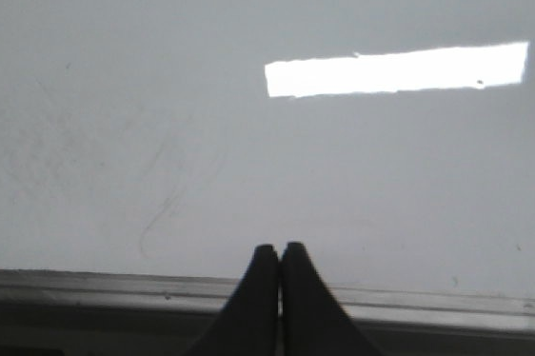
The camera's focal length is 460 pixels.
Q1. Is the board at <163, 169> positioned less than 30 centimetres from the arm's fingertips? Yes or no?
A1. yes

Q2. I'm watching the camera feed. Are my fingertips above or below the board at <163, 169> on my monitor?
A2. below

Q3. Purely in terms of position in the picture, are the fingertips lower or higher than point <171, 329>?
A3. higher

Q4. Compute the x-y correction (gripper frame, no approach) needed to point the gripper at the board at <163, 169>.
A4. left 7.5 centimetres / down 4.7 centimetres

